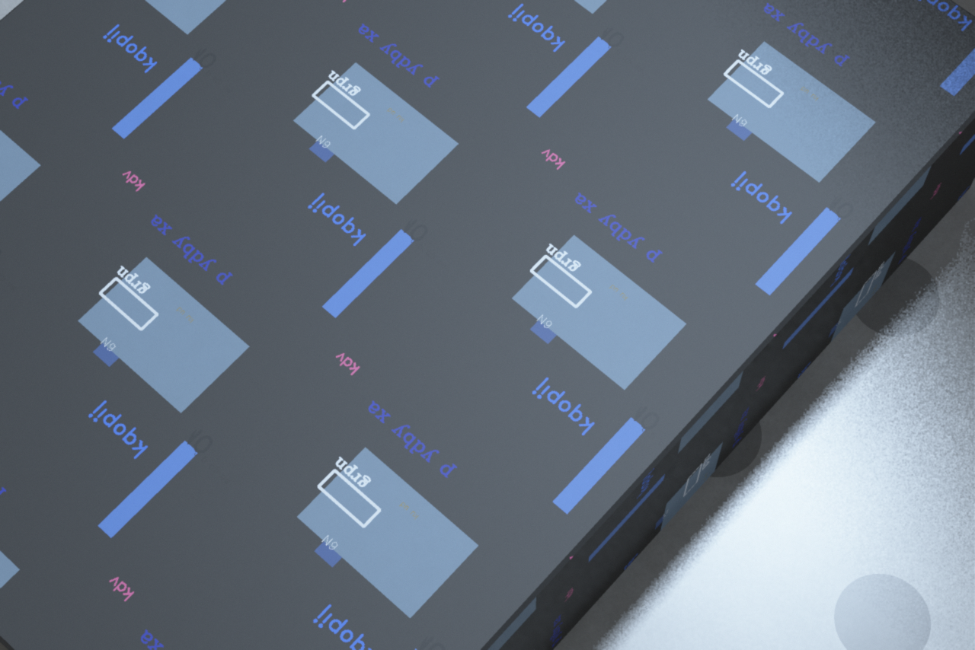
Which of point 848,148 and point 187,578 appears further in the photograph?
point 848,148

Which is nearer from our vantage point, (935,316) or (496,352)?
(496,352)

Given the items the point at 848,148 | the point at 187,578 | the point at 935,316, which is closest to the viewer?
the point at 187,578

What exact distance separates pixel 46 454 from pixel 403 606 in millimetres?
70

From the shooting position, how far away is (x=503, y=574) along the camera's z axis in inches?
12.71

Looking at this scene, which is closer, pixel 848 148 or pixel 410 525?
pixel 410 525

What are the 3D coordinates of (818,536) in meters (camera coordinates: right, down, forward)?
(0.067, 0.043, 0.383)

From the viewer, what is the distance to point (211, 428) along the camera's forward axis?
335 millimetres

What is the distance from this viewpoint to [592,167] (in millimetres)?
354

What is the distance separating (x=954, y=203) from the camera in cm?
41.1

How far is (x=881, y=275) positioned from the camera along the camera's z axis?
1.297 feet

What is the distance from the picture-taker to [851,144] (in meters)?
0.355

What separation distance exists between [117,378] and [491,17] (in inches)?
3.99

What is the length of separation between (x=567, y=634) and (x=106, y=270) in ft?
0.379

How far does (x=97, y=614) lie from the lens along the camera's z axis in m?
0.321

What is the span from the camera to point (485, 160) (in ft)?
1.166

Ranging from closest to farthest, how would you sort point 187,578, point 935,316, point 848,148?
point 187,578 < point 848,148 < point 935,316

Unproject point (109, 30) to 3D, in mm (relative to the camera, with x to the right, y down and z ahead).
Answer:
(-74, -58, 368)

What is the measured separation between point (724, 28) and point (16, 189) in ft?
0.457

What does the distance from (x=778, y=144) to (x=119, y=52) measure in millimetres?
128

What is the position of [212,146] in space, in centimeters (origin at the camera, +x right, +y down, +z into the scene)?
(-5.2, -3.4, 35.8)

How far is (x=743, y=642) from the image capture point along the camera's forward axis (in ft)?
1.229
